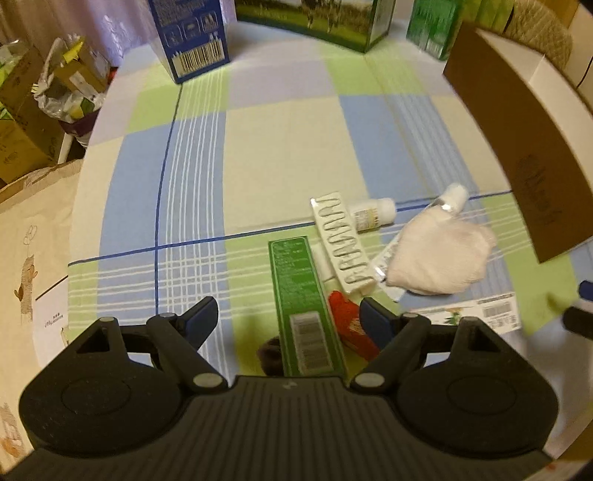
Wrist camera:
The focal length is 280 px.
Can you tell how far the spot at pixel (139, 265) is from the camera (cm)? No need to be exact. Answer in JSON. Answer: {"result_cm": 25}
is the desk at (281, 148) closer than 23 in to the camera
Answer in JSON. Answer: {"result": true}
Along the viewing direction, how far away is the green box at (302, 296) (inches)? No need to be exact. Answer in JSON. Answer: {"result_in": 6}
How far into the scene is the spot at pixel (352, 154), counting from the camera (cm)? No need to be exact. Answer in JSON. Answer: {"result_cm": 29}
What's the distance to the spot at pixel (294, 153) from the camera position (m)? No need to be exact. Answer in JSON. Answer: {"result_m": 0.30}
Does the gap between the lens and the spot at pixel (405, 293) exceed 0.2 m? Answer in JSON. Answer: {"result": true}
